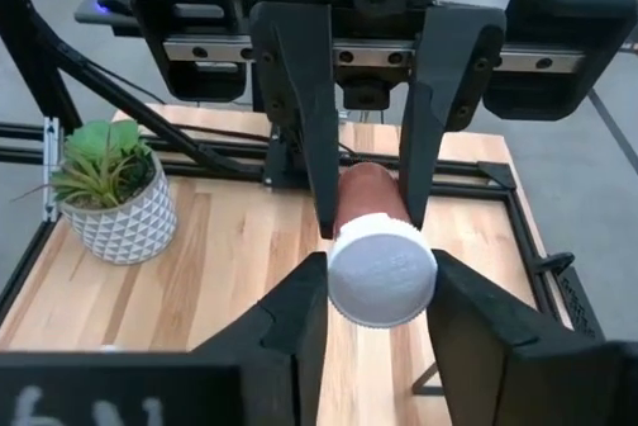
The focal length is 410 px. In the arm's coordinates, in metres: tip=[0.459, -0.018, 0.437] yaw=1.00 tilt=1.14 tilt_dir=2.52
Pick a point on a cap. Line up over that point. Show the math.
Cap: at (381, 271)
Spot straight below the gripper: (374, 270)
Offset right in the picture ≈ -0.001 m
Offset up in the picture ≈ -0.009 m
Picture right, in the arm's axes = (cos(yaw), sin(yaw)) = (cos(1.00), sin(1.00)) = (0.540, 0.841)
Picture up, in the arm's axes = (-sin(yaw), cos(yaw)) = (-0.841, 0.540)
Move = offset right × picture right + offset up × picture up = -0.001 × (0.540, 0.841) + (-0.009) × (-0.841, 0.540) = (0.007, -0.006) m
Goal = tip + move = (0.459, -0.018) + (0.007, -0.006) = (0.466, -0.024) m
Distance to move = √(0.007² + (-0.006)²) = 0.009 m
Lined up before the move (within 0.02 m)? 0.009 < 0.02, so yes
